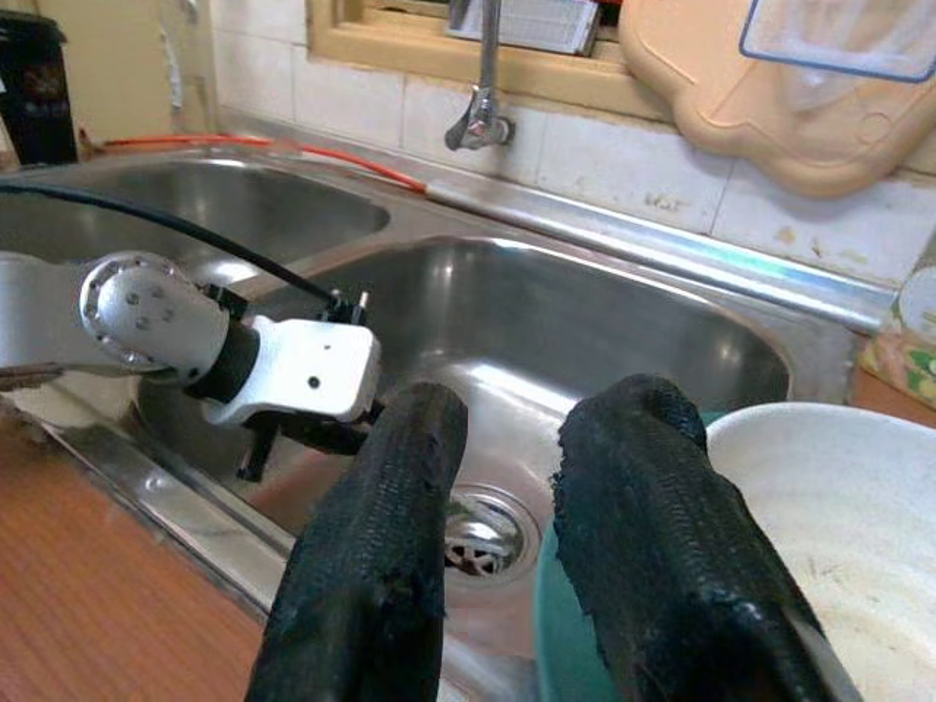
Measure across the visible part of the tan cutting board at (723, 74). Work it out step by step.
Actual size: about 25.0 cm
Edges: (620, 30), (908, 154)
Size in the image = sqrt((908 - 620)^2 + (154 - 30)^2) = 314 px
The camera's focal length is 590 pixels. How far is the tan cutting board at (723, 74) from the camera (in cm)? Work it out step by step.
Distance from the camera = focal length * actual size / size in the image = 590 * 25.0 / 314 = 47.0 cm
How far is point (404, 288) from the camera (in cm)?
54.5
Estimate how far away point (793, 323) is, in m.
0.445
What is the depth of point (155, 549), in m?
0.213
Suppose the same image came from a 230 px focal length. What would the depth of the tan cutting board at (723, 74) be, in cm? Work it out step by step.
Distance from the camera = focal length * actual size / size in the image = 230 * 25.0 / 314 = 18.3 cm
